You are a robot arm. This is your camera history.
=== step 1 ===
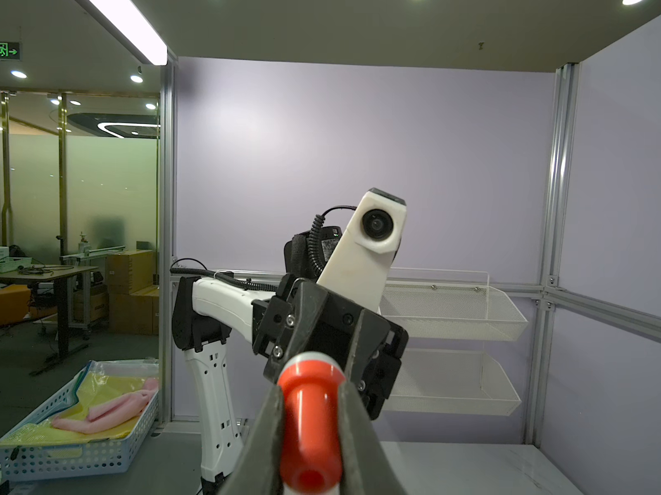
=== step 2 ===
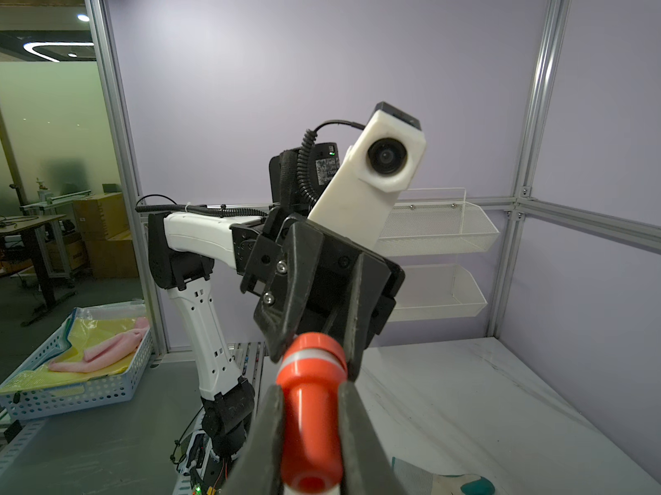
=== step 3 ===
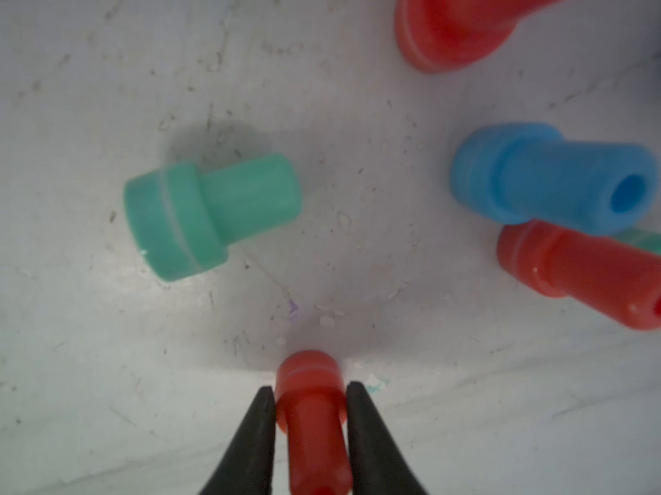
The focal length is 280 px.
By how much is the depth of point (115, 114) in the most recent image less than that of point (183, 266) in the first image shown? 65.8 cm
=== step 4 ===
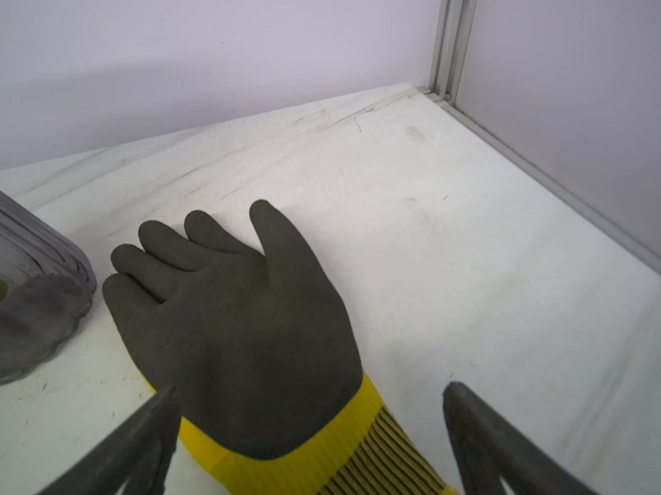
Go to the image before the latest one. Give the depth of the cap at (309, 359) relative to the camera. roughly 10.2 cm
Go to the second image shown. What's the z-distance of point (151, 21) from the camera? roughly 56.2 cm
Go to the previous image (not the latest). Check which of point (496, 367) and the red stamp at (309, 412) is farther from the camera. point (496, 367)
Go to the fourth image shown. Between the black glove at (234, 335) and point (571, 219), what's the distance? roughly 24.7 cm
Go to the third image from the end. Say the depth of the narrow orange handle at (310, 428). roughly 7.6 cm
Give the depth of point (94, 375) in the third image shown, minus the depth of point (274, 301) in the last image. -5.9 cm
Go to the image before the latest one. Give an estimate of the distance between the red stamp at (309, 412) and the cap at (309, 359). roughly 2.0 cm
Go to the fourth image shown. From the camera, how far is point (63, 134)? roughly 34.9 cm
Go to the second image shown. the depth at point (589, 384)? roughly 66.6 cm
